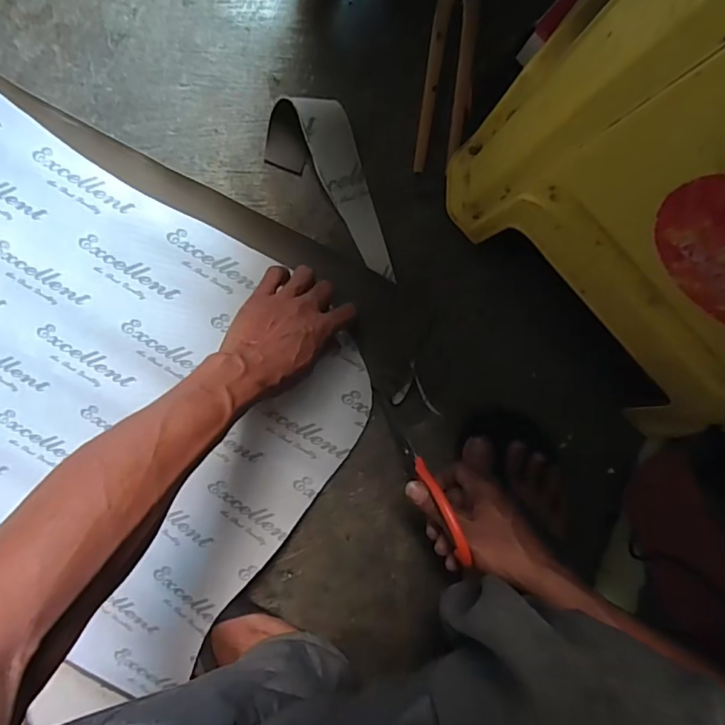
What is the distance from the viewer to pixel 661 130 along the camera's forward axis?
0.844 ft

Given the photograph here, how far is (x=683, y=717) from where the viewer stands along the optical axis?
0.157 m

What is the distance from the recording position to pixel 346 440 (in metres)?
0.543

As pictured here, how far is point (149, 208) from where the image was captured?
535mm

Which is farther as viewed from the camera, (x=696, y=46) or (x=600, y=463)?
(x=600, y=463)

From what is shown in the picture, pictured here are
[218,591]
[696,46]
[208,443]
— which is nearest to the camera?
[696,46]

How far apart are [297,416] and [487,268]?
25.1 centimetres

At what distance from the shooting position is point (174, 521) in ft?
1.820

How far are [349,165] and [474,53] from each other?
0.158m

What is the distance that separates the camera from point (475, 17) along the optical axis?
0.497 m

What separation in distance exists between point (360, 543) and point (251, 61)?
525 mm

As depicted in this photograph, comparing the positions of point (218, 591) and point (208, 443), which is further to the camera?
point (218, 591)

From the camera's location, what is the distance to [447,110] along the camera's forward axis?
1.692 ft

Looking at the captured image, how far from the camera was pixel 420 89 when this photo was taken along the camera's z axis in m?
0.515

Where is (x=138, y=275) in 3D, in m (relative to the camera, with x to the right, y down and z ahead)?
(-0.241, -0.093, 0.542)

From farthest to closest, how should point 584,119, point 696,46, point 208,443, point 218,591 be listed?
1. point 218,591
2. point 208,443
3. point 584,119
4. point 696,46

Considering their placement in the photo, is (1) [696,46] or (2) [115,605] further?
(2) [115,605]

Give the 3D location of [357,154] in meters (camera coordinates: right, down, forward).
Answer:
(-0.006, -0.212, 0.523)

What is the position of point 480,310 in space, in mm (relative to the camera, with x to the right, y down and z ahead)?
(121, -53, 519)

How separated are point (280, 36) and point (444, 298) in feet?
1.039

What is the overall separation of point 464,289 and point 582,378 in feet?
0.531

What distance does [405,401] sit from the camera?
1.764 ft

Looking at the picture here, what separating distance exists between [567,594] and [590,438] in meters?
0.209
